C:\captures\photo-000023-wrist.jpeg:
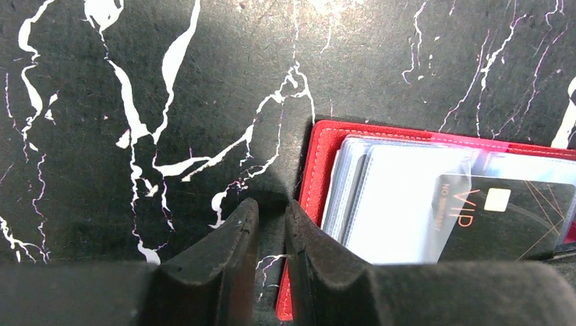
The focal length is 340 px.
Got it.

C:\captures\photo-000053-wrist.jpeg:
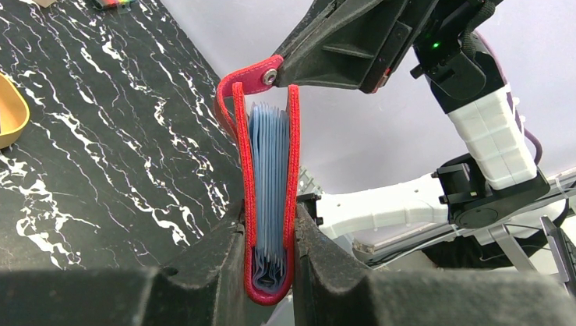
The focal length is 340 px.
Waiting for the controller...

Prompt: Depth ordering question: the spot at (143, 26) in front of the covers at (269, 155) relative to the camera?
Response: no

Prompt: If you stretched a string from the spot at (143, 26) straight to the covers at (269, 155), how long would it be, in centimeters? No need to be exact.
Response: 71

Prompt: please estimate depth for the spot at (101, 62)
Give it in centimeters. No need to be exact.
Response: 57

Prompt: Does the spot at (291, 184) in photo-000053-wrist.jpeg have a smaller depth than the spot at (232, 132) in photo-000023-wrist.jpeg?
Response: yes

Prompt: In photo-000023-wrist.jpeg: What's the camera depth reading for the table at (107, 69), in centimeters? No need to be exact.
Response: 12

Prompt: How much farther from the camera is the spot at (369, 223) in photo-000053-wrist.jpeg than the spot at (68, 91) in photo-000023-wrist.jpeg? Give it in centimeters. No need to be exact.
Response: 42

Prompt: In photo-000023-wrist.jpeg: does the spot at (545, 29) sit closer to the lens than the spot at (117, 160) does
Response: no

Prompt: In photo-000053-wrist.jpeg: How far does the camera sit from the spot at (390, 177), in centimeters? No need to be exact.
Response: 80

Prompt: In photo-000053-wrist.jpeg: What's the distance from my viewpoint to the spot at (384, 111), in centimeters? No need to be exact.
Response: 74

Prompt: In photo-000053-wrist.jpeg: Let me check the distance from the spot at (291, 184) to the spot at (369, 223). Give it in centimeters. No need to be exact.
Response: 45

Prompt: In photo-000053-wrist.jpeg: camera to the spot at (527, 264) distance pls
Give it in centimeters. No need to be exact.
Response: 75

